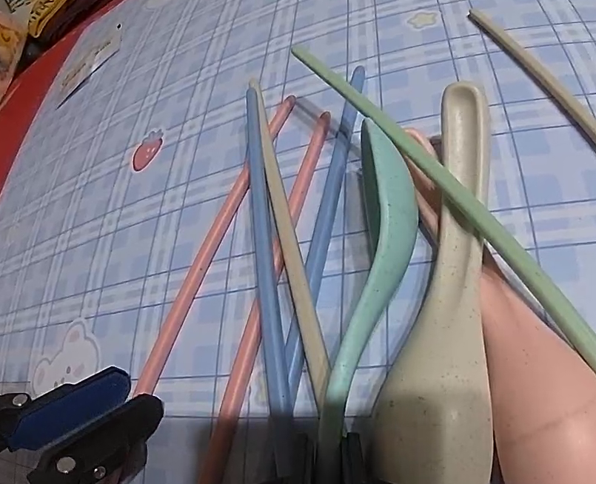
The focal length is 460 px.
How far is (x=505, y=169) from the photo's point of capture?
5.92 inches

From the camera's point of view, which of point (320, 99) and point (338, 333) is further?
point (320, 99)

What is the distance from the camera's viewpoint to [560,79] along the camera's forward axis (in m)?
0.158

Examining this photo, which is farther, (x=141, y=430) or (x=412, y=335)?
(x=141, y=430)

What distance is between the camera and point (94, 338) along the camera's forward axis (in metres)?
0.213

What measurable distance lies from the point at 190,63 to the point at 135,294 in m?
0.174

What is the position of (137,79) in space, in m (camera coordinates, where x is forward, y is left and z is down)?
(0.330, 0.126, -0.133)

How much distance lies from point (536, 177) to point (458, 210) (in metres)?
0.038

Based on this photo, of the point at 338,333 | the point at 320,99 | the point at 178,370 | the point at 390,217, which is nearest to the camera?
the point at 390,217

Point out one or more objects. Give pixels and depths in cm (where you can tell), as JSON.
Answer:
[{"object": "blue chopstick", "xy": [263, 251], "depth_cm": 18.2}, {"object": "teal spoon", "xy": [378, 251]}, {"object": "beige spoon", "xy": [445, 317], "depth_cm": 12.0}, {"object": "pink spoon", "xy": [556, 428], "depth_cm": 9.0}, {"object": "crossed green chopstick", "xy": [511, 251], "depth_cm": 11.9}]

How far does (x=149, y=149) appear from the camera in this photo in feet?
0.874

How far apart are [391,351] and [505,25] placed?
163mm

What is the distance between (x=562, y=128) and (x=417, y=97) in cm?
6.3

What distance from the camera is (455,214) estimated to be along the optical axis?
0.442 ft

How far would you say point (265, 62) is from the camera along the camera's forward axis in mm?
251

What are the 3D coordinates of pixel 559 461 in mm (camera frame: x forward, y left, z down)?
(87, -63, 50)

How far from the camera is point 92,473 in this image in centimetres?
12.9

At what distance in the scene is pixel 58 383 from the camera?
0.214 meters
